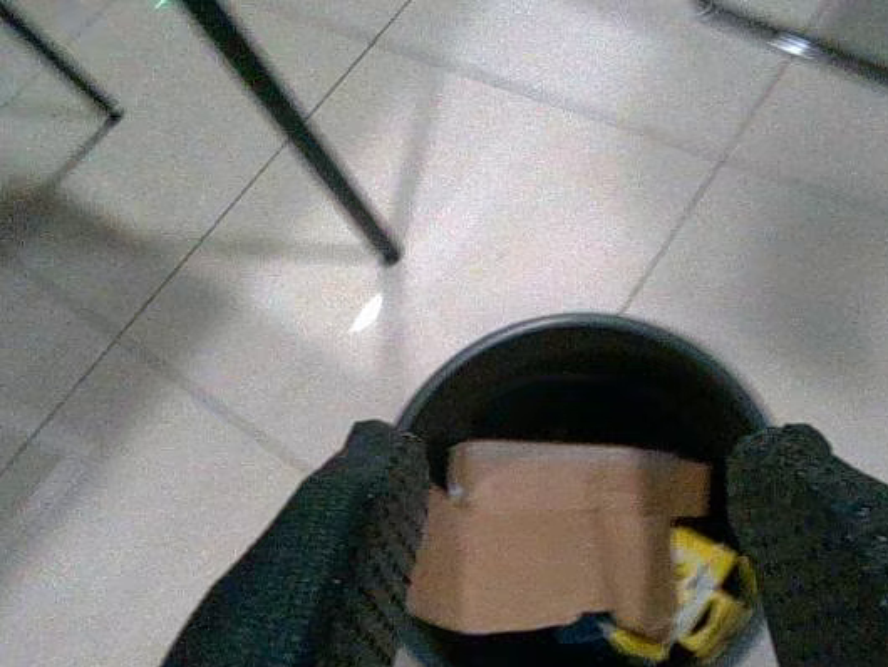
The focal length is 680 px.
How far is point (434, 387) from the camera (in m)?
0.445
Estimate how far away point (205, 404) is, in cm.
80.1
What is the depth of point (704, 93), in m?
0.823
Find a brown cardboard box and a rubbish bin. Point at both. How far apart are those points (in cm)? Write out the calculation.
Brown cardboard box: at (545, 535), depth ≈ 48.5 cm
Rubbish bin: at (612, 381), depth ≈ 49.1 cm
Gap in the image plane ≈ 12.1 cm
Depth gap = 49.1 − 48.5 = 0.6 cm
Straight-line distance = √(gap in the image plane² + depth gap²) = √(12.1² + 0.6²) = 12.1 cm
